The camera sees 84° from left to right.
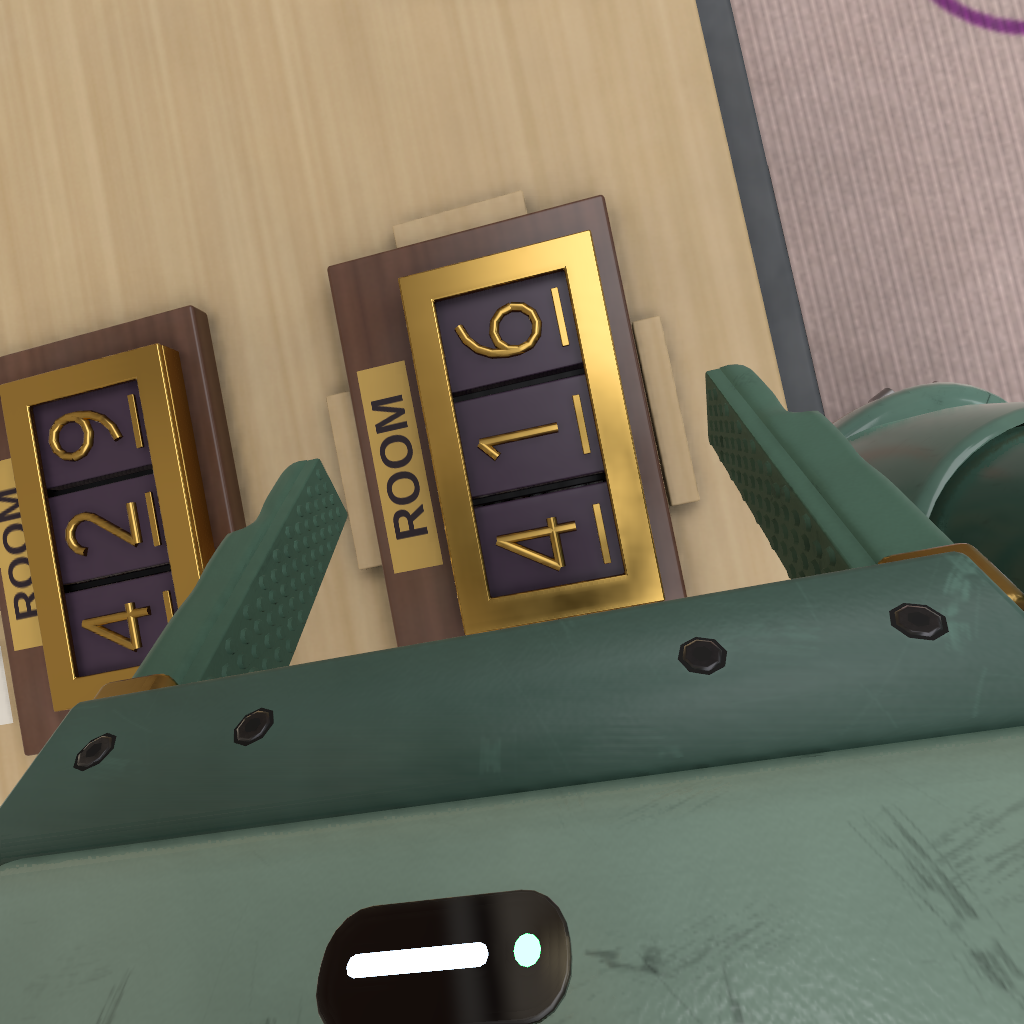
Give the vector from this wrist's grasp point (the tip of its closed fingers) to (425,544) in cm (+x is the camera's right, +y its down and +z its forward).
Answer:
(-3.7, 3.1, 9.3)

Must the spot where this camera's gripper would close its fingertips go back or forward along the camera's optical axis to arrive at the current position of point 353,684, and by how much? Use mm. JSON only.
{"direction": "back", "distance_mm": 85}

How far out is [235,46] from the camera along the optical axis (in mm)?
273

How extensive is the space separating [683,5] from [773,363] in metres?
0.161

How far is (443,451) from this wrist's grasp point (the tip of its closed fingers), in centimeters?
8.4

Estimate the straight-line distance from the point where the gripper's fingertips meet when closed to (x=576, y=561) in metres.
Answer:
0.088

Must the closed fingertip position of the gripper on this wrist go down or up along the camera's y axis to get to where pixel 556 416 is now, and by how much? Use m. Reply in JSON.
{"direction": "up", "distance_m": 0.021}

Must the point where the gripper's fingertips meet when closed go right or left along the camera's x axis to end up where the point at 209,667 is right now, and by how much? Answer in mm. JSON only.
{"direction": "left", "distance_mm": 51}

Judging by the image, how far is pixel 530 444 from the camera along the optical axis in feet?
0.756

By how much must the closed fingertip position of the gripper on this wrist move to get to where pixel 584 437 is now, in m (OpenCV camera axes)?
(0.029, -0.013, 0.074)

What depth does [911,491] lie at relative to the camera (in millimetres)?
561

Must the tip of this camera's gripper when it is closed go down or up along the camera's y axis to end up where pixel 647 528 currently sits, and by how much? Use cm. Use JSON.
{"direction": "down", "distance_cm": 2.3}

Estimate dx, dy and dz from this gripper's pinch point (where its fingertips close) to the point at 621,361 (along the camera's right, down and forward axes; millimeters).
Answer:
(45, -45, 84)

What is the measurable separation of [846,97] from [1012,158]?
0.311 meters

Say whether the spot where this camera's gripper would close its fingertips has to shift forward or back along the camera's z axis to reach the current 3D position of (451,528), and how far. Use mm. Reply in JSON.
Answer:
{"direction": "forward", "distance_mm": 78}

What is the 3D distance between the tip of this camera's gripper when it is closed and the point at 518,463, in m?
0.079

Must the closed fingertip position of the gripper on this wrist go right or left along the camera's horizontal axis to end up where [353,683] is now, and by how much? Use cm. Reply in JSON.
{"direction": "left", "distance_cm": 1.9}

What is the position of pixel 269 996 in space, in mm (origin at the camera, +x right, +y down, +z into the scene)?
(-18, 36, 43)

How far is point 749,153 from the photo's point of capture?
251 millimetres

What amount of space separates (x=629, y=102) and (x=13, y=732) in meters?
0.416
